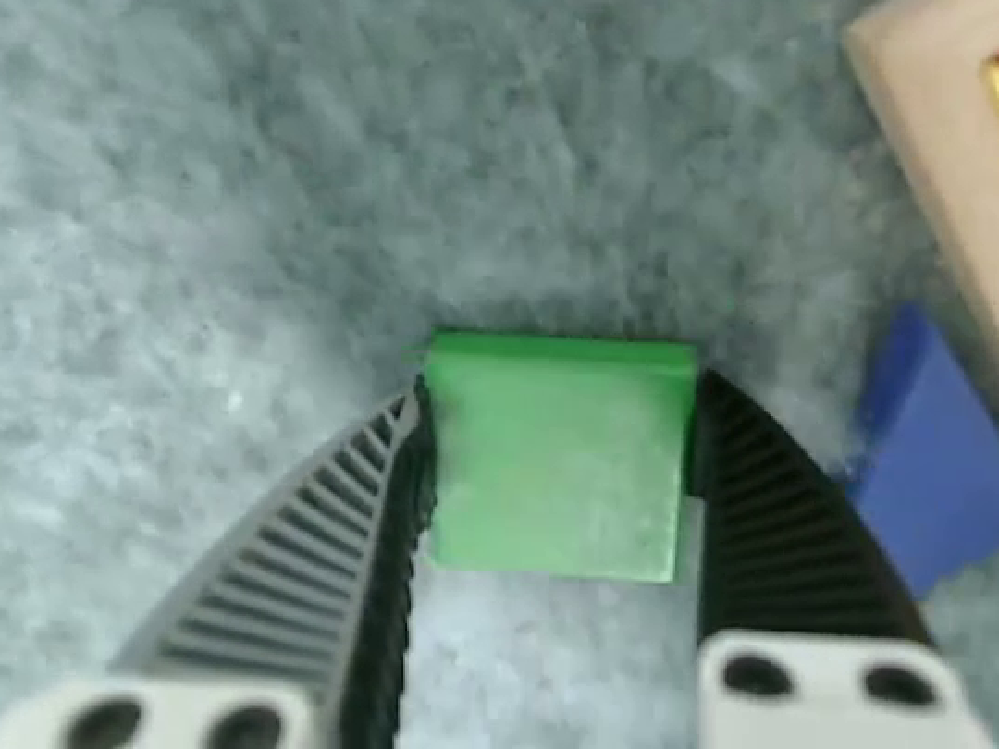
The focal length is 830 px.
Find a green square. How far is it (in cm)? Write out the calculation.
Pixel: (559, 433)
Edges: (440, 448), (683, 463)
Size in the image = √((683 − 440)² + (463 − 448)²) = 243 px
True size ≈ 3.2 cm
Depth = focal length × true size ÷ size in the image = 830 × 3.2 ÷ 243 = 10.9 cm
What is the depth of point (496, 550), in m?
0.117
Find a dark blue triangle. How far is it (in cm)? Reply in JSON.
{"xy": [942, 491], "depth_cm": 11.6}
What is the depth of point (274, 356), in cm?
10.9
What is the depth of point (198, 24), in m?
0.088
